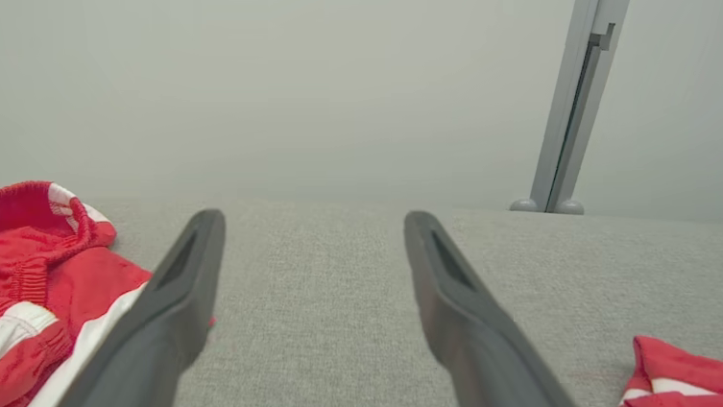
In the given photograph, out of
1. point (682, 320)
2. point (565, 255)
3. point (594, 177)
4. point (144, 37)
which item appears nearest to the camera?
point (682, 320)

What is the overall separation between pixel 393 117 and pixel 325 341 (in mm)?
473

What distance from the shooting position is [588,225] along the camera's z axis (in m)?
0.433

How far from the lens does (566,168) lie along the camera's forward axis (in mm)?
730

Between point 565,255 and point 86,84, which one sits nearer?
point 565,255

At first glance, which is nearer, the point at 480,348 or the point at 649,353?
the point at 480,348

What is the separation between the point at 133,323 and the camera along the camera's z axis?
7.3 cm

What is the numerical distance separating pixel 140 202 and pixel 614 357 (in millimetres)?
406

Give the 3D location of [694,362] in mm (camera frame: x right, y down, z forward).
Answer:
(167, 80, 243)

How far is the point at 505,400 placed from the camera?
2.60 inches

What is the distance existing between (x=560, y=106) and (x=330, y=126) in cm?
32.9

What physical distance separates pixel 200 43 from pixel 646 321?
61.4cm

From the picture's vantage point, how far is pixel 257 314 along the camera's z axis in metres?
0.290

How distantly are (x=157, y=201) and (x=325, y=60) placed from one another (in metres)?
0.324

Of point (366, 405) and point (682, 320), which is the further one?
point (682, 320)

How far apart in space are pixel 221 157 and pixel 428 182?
32.9 cm

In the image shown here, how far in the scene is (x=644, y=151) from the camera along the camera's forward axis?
709 millimetres

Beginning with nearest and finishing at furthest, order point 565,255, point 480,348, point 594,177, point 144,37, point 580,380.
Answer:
point 480,348 → point 580,380 → point 565,255 → point 144,37 → point 594,177

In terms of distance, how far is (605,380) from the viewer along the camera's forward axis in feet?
0.840

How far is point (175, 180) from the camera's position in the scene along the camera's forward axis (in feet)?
2.480

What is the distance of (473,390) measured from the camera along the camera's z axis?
7.2 cm

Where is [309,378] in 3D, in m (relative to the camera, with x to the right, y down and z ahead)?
(-0.027, 0.093, 0.248)

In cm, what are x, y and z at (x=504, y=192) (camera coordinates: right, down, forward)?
(22.2, -1.7, 74.6)
